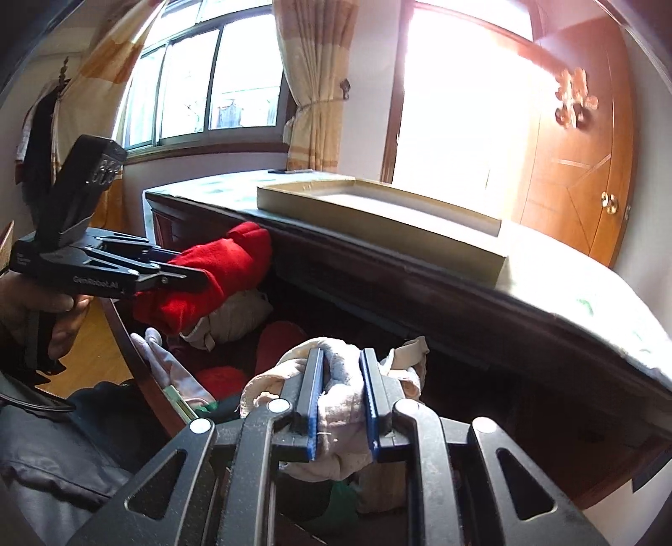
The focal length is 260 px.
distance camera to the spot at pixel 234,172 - 46.6 inches.
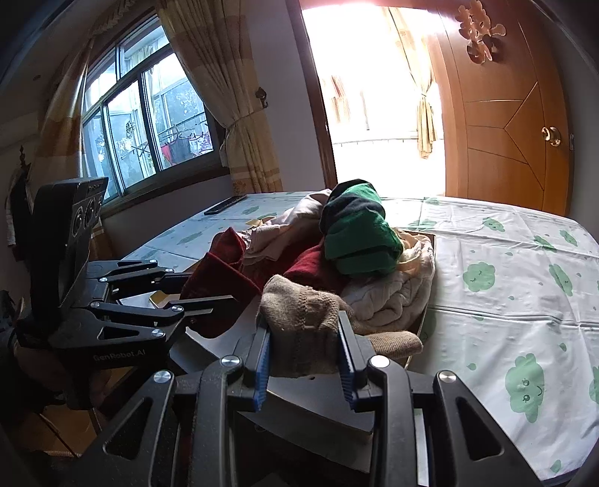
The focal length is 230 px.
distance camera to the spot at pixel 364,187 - 8.1 inches.
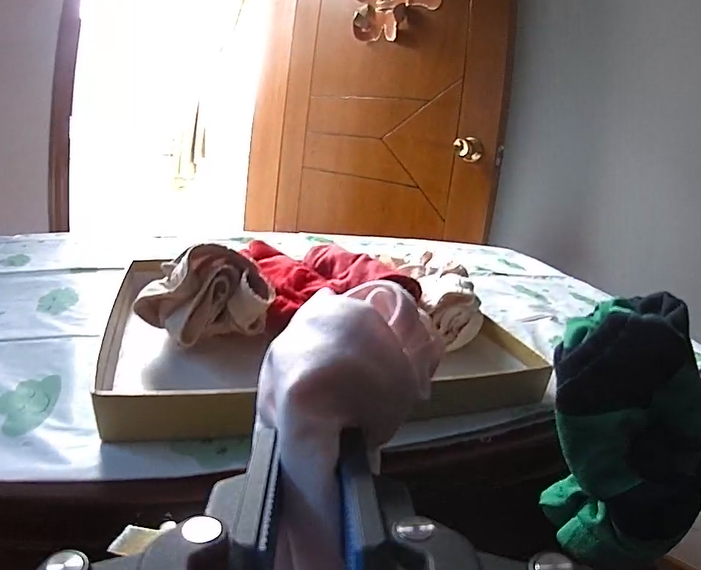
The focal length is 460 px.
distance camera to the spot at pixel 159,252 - 21.2 inches.
